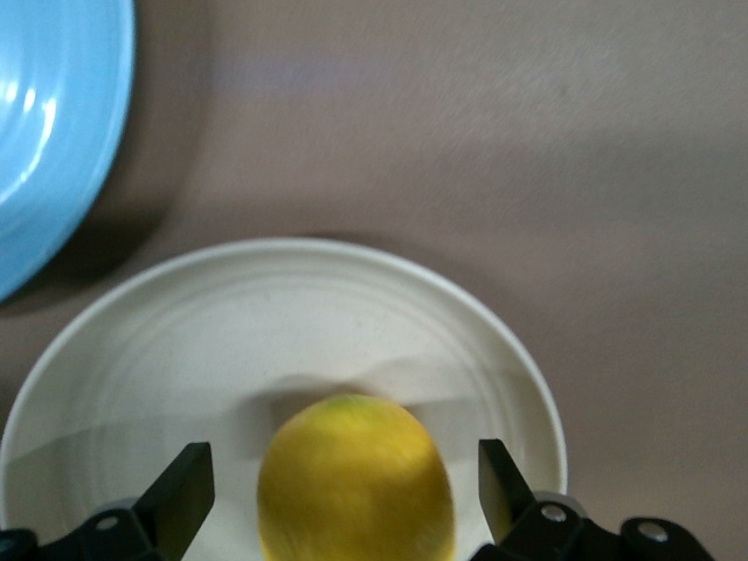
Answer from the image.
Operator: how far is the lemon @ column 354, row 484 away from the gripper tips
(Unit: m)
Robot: 0.037 m
